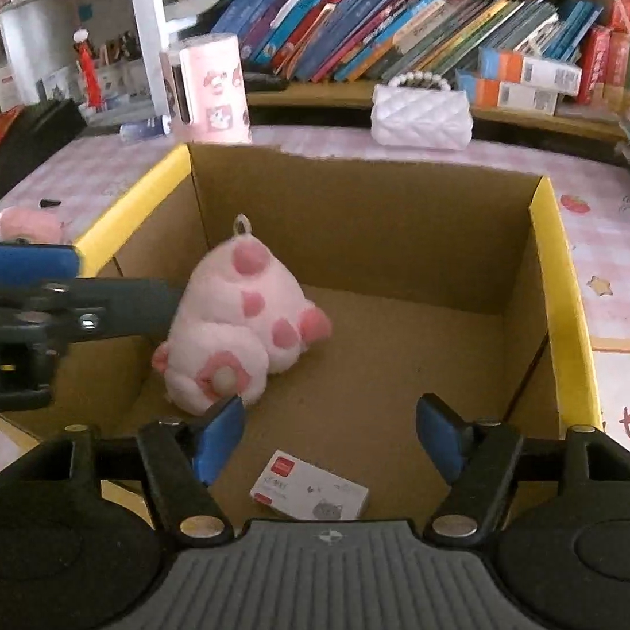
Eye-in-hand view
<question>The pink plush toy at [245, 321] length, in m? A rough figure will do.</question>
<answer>0.09 m</answer>
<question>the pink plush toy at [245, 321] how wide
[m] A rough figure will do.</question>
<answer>0.06 m</answer>
